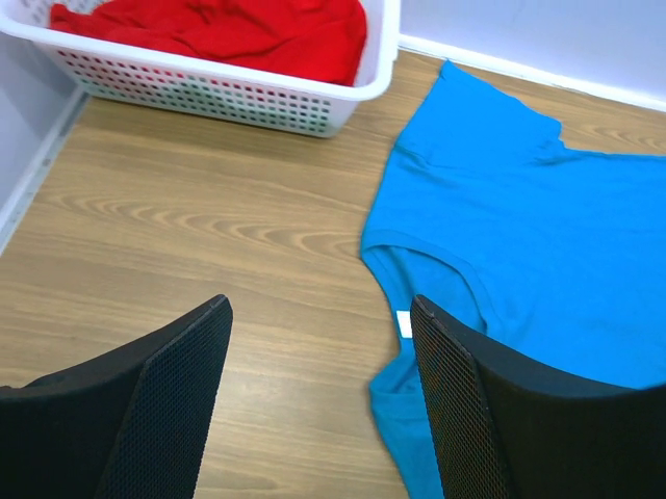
Would panning the wrist camera slightly right bring the basket located at 117,72 nearer the image centre?

no

Which side should I shove the basket located at 117,72 from, left or right, so it slides out of the frame across the closer side edge?

right

